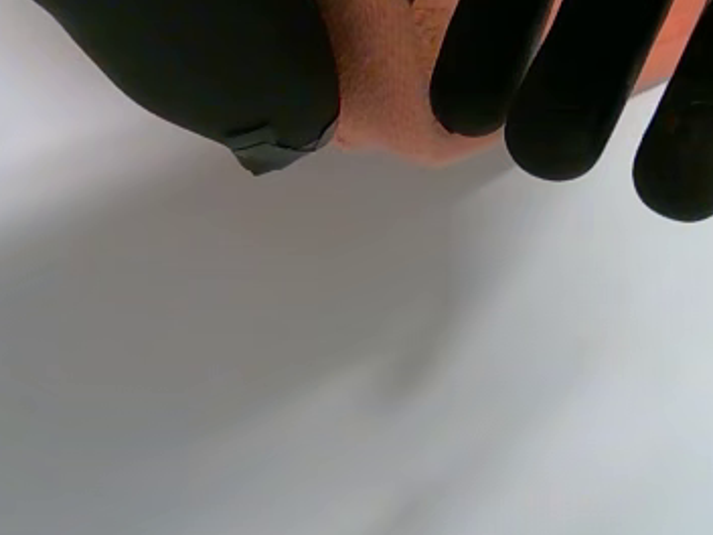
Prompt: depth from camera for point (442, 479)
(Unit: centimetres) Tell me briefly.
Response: Point (442, 479) appears at a camera distance of 22.3 centimetres.

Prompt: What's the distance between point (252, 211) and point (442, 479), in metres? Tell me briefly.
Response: A straight line from point (252, 211) to point (442, 479) would be 0.089 metres long.

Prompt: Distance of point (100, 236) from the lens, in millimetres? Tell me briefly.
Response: In camera coordinates, point (100, 236) has a depth of 201 millimetres.

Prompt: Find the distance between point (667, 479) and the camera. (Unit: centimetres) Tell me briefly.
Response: The distance between the lens and point (667, 479) is 25.5 centimetres.

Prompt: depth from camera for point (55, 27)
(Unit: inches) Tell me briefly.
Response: The camera is separated from point (55, 27) by 8.2 inches.

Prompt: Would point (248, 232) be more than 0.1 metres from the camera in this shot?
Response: yes

